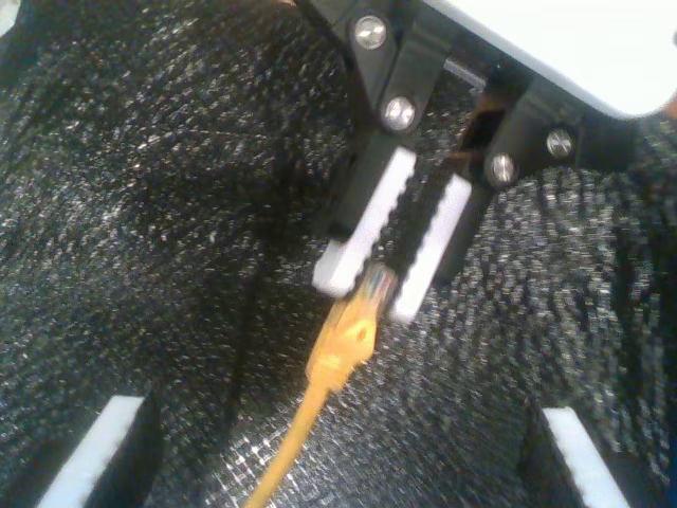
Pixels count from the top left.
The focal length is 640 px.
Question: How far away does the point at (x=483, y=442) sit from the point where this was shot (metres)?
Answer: 0.435 m

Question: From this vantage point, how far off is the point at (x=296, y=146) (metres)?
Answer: 0.436 m

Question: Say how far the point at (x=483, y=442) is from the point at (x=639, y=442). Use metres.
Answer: 0.115 m

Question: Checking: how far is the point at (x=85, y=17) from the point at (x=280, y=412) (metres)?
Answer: 0.287 m

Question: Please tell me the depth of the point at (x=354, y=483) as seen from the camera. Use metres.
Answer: 0.418 m

